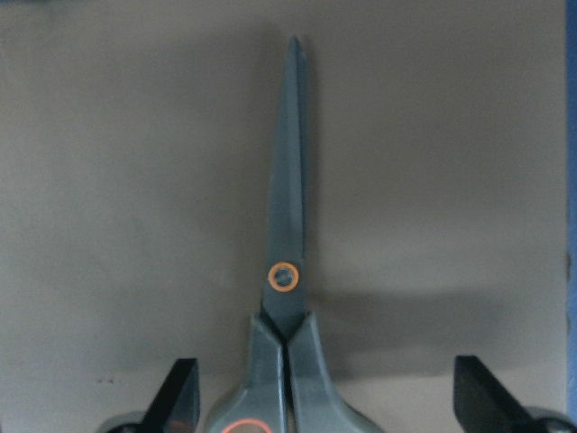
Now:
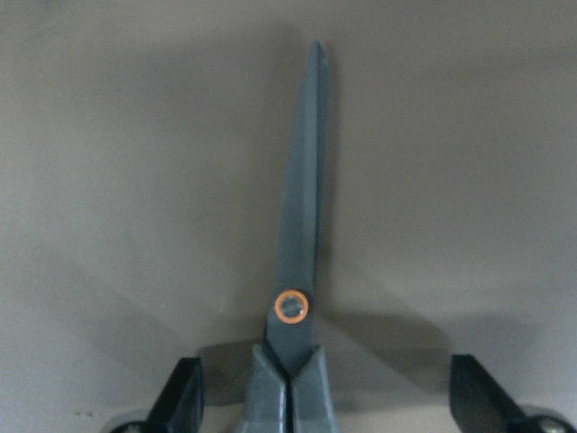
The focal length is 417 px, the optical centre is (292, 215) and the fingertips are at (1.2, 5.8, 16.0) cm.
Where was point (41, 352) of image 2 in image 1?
[65, 327]
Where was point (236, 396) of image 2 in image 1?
[237, 361]
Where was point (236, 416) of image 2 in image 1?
[237, 379]
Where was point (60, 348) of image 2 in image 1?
[81, 323]
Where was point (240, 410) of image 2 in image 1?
[240, 374]
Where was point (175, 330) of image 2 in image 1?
[180, 302]
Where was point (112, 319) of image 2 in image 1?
[124, 295]
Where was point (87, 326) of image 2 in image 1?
[103, 302]
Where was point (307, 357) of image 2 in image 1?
[300, 321]
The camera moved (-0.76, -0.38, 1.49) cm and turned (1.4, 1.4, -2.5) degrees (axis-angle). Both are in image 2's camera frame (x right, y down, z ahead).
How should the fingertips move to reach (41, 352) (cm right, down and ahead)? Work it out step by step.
Same point in image 1: (65, 327)
Lens distortion: small
Without the rotation = (65, 327) rotated by (-1.4, -1.4, 2.5) degrees = (45, 329)
Shift in y = 329 - 352 = -23 px
Pixels from centre = 329 - 215 = 114 px
Depth = (focal length * move down - pixels from centre * move ahead) / shift = (417 * (-0.38) - 114 * 1.49) / (-23) = (-158.46 - 169.86) / (-23) = -328.32 / (-23) = 14.3 cm
Right of the camera = (x - centre x) * depth / focal length = (41 - 292) * 14.3 / 417 = -8.6 cm
Down from the camera = (y - centre y) * depth / focal length = (352 - 215) * 14.3 / 417 = 4.7 cm
Offset = (right, down, depth) - fingertips = (-8.6, 4.7, 14.3) - (1.2, 5.8, 16.0) = (-9.8, -1.1, -1.7) cm
Between the fingers? no
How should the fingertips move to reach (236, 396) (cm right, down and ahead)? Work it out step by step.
Same point in image 1: (237, 361)
Lens distortion: small
Without the rotation = (237, 361) rotated by (-1.4, -1.4, 2.5) degrees = (219, 370)
Shift in y = 370 - 396 = -26 px
Pixels from centre = 370 - 215 = 155 px
Depth = (focal length * move down - pixels from centre * move ahead) / shift = (417 * (-0.38) - 155 * 1.49) / (-26) = (-158.46 - 230.95) / (-26) = -389.41 / (-26) = 15.0 cm
Right of the camera = (x - centre x) * depth / focal length = (236 - 292) * 15.0 / 417 = -2.0 cm
Down from the camera = (y - centre y) * depth / focal length = (396 - 215) * 15.0 / 417 = 6.5 cm
Offset = (right, down, depth) - fingertips = (-2.0, 6.5, 15.0) - (1.2, 5.8, 16.0) = (-3.2, 0.7, -1.0) cm
Between the fingers? maybe
